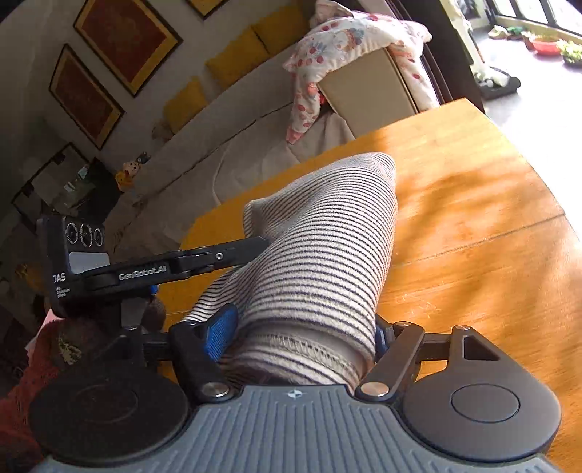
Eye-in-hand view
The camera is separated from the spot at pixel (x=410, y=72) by 64 cm.
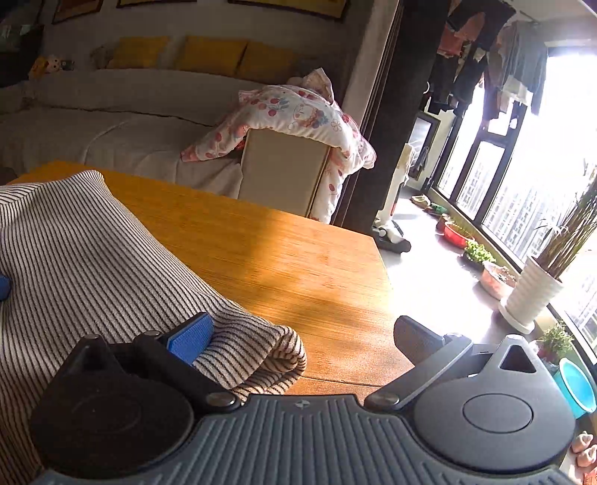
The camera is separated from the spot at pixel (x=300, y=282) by 27 cm.
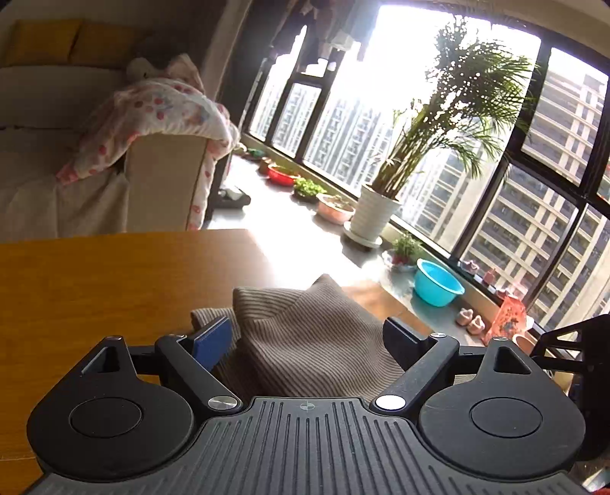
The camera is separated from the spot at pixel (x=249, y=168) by 294 cm.
